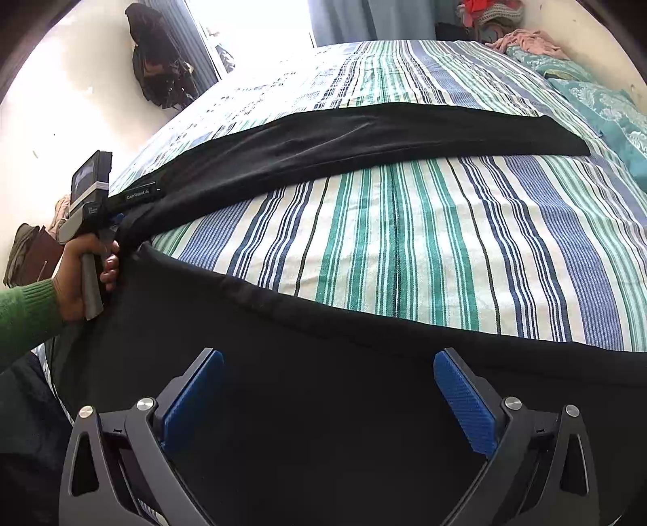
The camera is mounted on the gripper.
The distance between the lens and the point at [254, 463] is 98 mm.
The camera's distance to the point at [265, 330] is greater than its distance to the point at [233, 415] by 26 mm.
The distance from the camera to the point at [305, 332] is 134 mm.
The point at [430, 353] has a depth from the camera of 115 mm.
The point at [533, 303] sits 116 mm from the camera.
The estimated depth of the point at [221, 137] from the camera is 334 mm.
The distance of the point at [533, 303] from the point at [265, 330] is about 167 mm.
